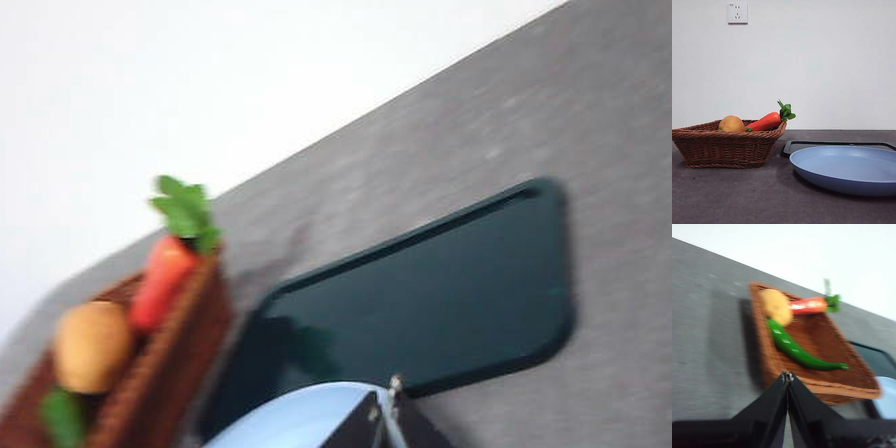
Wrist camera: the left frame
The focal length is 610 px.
1. For alignment with the pepper at (61, 420), how should the TCP move sideways and vertically in the tool frame? (in m)
0.240 m to the left, 0.185 m down
2. How should I move, left or right, to get my gripper in line with the basket at (146, 413)?
left
3. Lateral offset, tool tip to the dark tray at (413, 304)? (in m)
0.019 m to the right
4. What's the forward offset of the pepper at (61, 420) from the fingertips along the tool axis? (in m)
0.277 m
